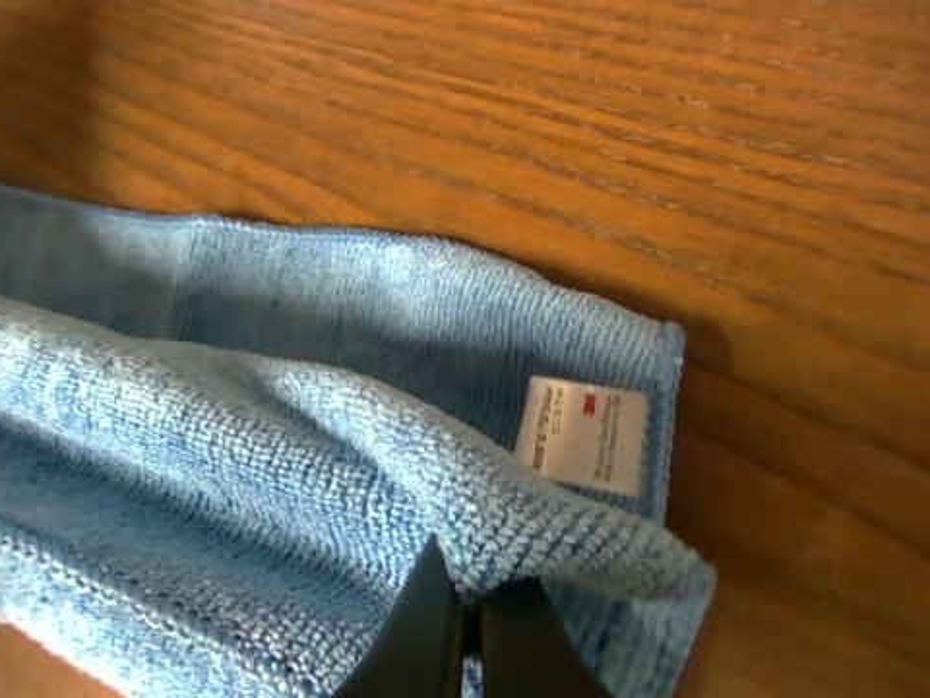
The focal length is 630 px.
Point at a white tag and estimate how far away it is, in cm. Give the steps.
Pixel: (584, 419)
Endpoints: (521, 425), (641, 445)
Size in pixels = √((641 − 521)² + (445 − 425)²) = 122 px
Physical size ≈ 2.7 cm
Distance = focal length × physical size / size in pixels = 630 × 2.7 / 122 = 13.9 cm
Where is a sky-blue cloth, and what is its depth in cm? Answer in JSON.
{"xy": [188, 404], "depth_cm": 14.4}
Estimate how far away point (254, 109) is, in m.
0.198
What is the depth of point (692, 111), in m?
0.155
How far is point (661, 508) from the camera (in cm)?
13.3
